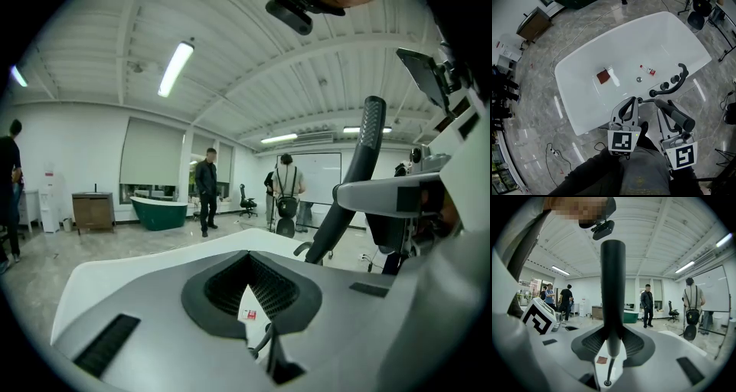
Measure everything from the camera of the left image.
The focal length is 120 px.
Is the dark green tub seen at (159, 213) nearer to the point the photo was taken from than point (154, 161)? Yes
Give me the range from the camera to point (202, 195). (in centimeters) Around 204.6 cm
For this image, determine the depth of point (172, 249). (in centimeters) Around 140.7 cm
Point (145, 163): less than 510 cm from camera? Yes
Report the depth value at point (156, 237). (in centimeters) Around 159.4 cm
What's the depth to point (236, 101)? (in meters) Around 2.048 m
